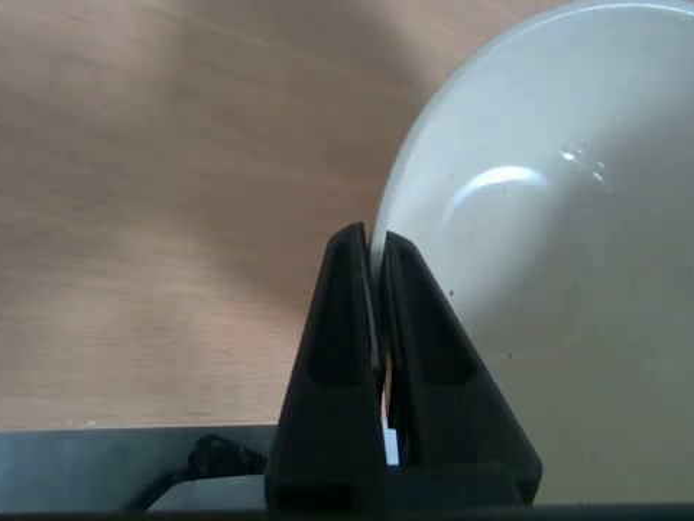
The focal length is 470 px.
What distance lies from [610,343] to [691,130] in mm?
74

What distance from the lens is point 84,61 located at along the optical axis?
14.2 centimetres

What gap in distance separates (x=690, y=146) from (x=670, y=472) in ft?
0.334

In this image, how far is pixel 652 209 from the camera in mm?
163

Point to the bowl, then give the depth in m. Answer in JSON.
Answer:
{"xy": [599, 261], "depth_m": 0.171}

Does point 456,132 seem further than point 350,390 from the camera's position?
Yes

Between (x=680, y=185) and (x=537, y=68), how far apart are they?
69 mm

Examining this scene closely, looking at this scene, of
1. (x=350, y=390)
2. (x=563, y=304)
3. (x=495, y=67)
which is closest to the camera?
(x=350, y=390)

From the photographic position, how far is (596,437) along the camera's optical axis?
15.5 centimetres

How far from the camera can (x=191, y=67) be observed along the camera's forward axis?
16.0 cm

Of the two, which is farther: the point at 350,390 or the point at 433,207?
the point at 433,207

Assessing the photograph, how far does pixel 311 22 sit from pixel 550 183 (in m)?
0.111

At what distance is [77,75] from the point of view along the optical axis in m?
0.140

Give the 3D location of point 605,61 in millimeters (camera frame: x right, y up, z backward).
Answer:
(74, 57, -135)

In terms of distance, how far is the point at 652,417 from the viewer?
155 mm

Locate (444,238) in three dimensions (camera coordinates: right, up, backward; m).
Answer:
(0.033, 0.008, -0.159)

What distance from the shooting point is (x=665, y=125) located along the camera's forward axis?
15.1 centimetres

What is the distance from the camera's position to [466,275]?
0.165 meters
